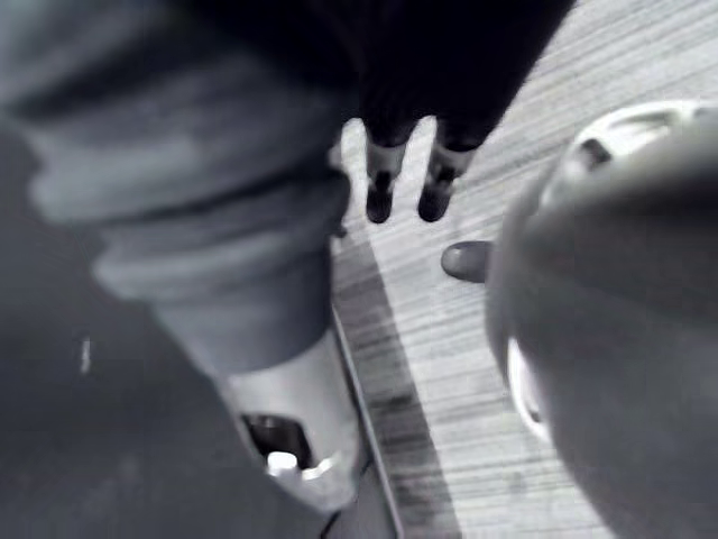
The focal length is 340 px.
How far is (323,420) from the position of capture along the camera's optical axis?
0.082 m

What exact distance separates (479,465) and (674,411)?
589mm

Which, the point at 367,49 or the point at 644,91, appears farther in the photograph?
the point at 644,91

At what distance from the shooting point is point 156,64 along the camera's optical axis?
4.0cm

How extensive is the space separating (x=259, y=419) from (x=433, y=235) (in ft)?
1.929

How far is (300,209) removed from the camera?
0.197 ft

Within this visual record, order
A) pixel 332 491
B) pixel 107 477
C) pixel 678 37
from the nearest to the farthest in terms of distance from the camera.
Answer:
pixel 332 491 → pixel 107 477 → pixel 678 37

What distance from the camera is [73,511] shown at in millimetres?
141

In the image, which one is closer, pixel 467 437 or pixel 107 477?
pixel 107 477

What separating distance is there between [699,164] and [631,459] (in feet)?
0.238

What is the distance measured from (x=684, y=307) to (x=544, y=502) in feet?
2.016

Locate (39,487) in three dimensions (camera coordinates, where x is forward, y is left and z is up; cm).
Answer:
(13.4, 12.4, -8.3)

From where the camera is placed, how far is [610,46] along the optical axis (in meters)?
0.533

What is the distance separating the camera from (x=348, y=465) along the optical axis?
0.092 meters

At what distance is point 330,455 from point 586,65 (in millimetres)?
705

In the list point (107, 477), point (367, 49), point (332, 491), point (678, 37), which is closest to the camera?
point (367, 49)

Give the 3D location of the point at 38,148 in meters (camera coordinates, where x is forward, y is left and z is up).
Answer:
(0.043, 0.040, 0.017)

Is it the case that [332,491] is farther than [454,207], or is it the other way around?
[454,207]

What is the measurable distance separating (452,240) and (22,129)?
615 mm

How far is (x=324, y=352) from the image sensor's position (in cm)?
8.0

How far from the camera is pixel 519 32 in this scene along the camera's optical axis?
69 mm

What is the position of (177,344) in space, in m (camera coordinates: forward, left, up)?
(0.215, 0.109, -0.040)

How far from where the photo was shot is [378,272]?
0.661m
